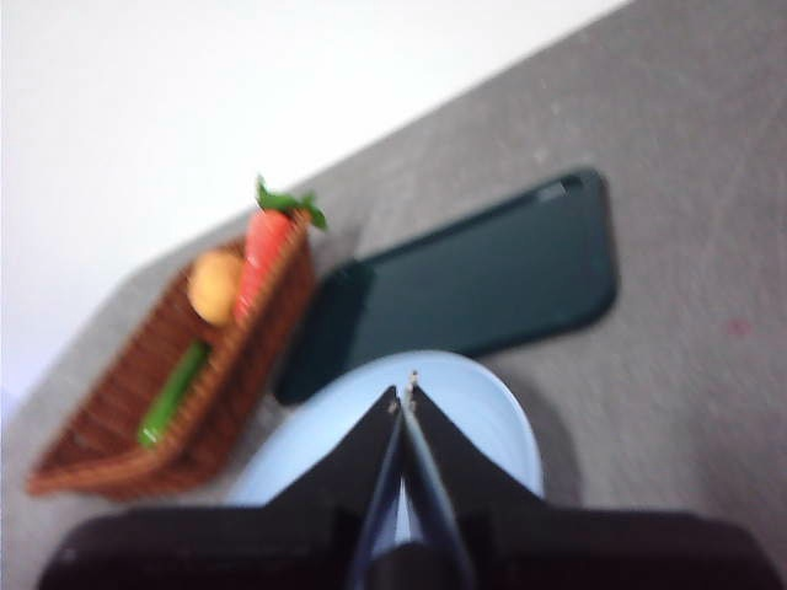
left or right: which way does the green pepper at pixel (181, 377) go to reach the blue plate at pixel (471, 396)?
(a) right (b) left
a
From where the camera sits, is the blue plate at pixel (471, 396) farther or closer than the green pepper?
(a) farther (b) closer
b
